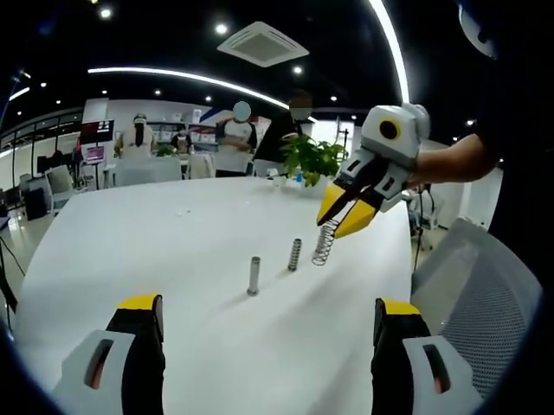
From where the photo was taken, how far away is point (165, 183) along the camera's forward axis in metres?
0.899

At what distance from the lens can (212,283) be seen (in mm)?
245

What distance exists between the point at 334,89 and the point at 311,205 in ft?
13.729

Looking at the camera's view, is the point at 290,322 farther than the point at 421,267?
No

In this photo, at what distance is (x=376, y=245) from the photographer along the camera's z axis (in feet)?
1.431

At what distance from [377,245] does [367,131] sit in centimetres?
35.6

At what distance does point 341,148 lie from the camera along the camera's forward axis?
87.7cm

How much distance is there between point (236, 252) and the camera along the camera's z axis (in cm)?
34.0

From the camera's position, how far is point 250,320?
0.624 ft

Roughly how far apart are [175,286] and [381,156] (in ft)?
1.082

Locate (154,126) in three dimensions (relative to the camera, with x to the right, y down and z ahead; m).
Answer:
(-2.910, -2.118, 3.403)

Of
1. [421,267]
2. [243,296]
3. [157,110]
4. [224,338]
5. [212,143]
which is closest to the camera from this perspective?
[224,338]

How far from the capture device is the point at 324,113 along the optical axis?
15.405 ft

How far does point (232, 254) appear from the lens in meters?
0.328

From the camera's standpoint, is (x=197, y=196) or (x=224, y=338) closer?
(x=224, y=338)

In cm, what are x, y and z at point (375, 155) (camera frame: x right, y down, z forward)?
(13.1, -7.5, 20.1)

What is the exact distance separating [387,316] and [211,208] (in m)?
0.565
